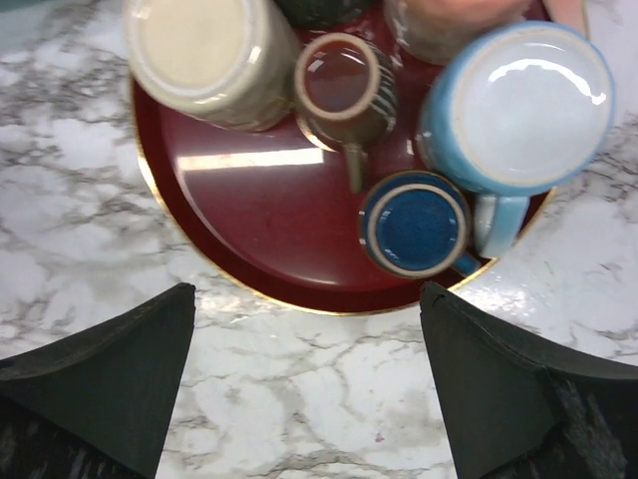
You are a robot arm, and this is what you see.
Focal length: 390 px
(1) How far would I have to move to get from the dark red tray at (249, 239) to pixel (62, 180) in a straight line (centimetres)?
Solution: 17.0 cm
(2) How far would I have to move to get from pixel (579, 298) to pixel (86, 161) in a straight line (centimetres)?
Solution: 39.8 cm
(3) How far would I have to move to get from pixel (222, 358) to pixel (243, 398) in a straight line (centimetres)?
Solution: 4.0 cm
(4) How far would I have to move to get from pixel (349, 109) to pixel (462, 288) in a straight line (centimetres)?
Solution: 16.8 cm
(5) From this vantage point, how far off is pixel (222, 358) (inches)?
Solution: 13.1 in
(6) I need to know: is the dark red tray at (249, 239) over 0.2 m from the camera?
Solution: yes
